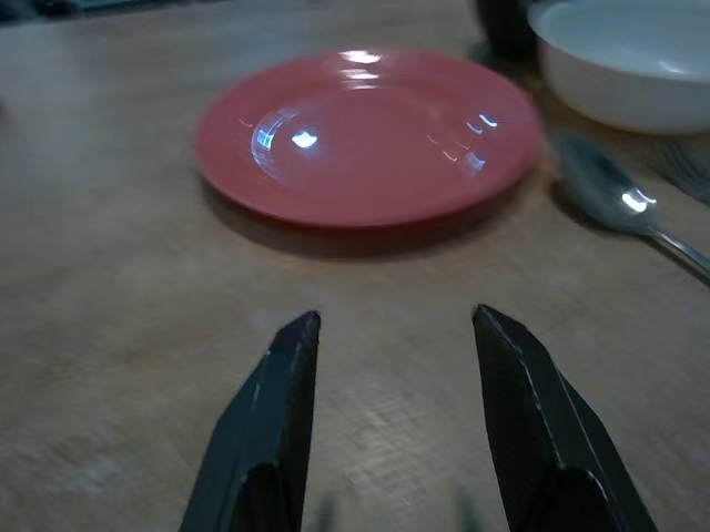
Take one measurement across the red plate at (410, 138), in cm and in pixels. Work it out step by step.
Real span ≈ 19.0 cm
Endpoints: (198, 138), (540, 138)
Apparent span = 540 − 198 = 342 px
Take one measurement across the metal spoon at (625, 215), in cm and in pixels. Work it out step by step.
Real span ≈ 2.2 cm
Endpoints: (613, 229), (645, 194)
Apparent span = √((645 − 613)² + (229 − 194)²) = 47 px
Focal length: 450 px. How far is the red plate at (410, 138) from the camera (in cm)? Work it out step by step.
Distance from the camera = focal length × real span / apparent span = 450 × 19.0 / 342 = 25.0 cm
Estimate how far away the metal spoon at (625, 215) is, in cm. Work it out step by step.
Distance from the camera = focal length × real span / apparent span = 450 × 2.2 / 47 = 21.1 cm
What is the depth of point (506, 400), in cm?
8.4
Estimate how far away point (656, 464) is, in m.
0.140
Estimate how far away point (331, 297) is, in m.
0.196
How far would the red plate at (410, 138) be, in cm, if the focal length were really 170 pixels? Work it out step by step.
Distance from the camera = focal length × real span / apparent span = 170 × 19.0 / 342 = 9.4 cm
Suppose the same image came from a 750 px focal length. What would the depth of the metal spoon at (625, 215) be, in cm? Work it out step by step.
Distance from the camera = focal length × real span / apparent span = 750 × 2.2 / 47 = 35.1 cm
